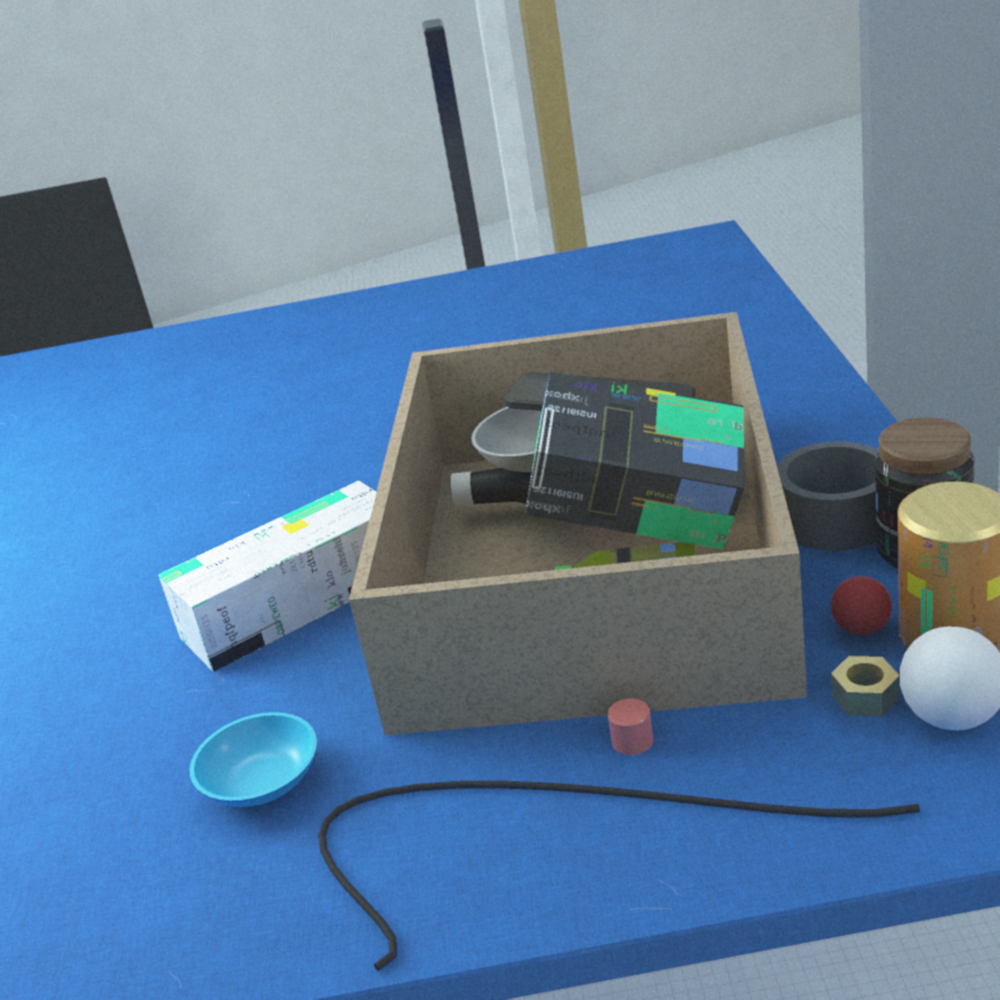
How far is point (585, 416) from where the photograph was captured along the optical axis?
3.313 feet

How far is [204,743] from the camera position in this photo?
0.94m

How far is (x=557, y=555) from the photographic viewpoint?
3.679 ft

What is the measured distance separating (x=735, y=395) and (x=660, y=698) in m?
0.36

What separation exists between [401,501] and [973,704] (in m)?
0.46

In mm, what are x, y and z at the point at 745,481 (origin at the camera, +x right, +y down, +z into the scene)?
(217, -16, 1176)

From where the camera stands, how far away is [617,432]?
1001 mm

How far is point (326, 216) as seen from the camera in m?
4.32

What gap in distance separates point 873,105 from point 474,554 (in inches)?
56.33

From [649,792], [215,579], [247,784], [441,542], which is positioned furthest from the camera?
[441,542]

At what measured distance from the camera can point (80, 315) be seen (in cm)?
328.8

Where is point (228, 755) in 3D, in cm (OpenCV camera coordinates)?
(-19.4, 18.3, 95.2)

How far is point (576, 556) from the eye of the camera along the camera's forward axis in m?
1.11

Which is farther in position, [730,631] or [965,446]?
[965,446]

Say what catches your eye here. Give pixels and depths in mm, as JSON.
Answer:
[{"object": "box", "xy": [638, 461], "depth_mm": 980}]

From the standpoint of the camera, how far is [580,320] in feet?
5.08

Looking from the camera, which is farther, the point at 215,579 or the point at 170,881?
the point at 215,579

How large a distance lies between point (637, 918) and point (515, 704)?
7.91 inches
